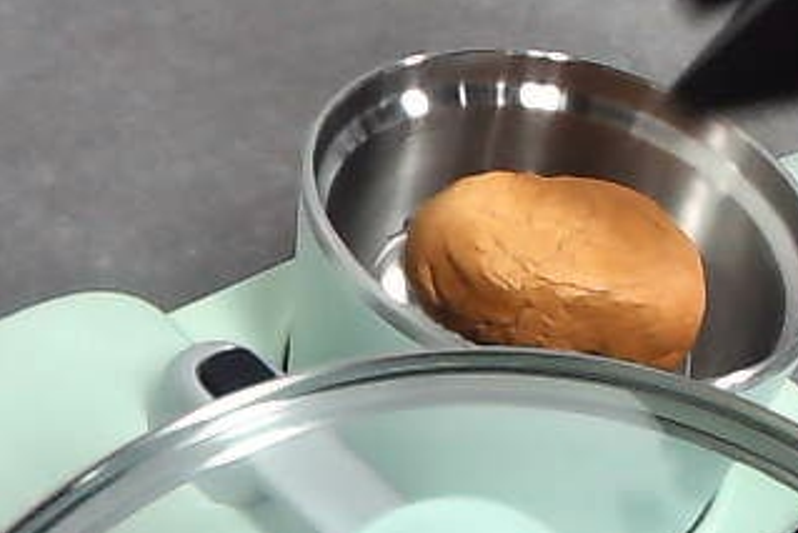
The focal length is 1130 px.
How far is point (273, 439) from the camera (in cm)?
18.4
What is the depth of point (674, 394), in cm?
18.6
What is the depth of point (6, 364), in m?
0.33
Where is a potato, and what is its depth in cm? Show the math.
Pixel: (554, 269)
Opposite edges: (403, 242), (706, 284)
Span in pixels = sqrt((706 - 403)^2 + (284 - 242)^2) = 306 px
Actual span ≈ 9.1 cm
Depth = focal length * actual span / span in pixels = 1130 * 9.1 / 306 = 33.6 cm
